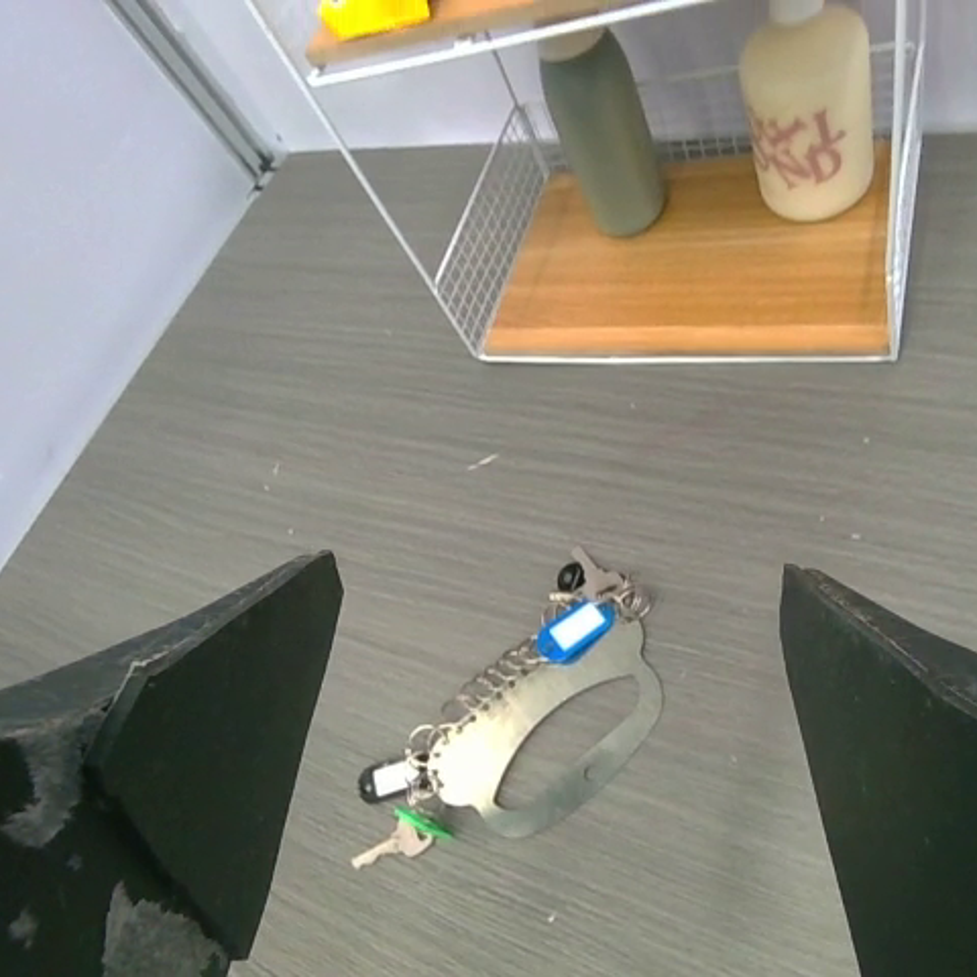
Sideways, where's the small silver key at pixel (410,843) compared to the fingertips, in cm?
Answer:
8.6 left
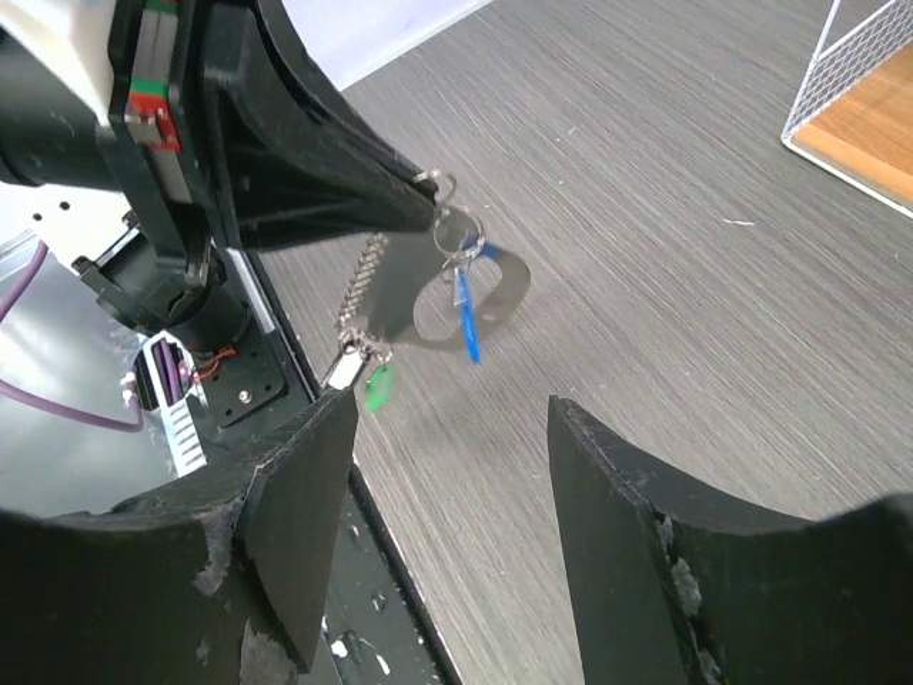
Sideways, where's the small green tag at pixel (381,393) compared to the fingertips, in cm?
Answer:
6.1 left
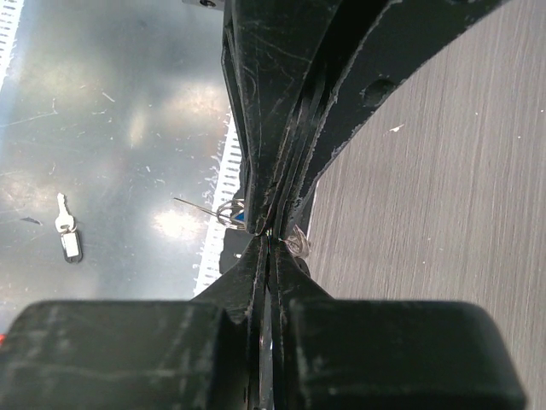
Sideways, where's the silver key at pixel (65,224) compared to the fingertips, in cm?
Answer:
28.9 left
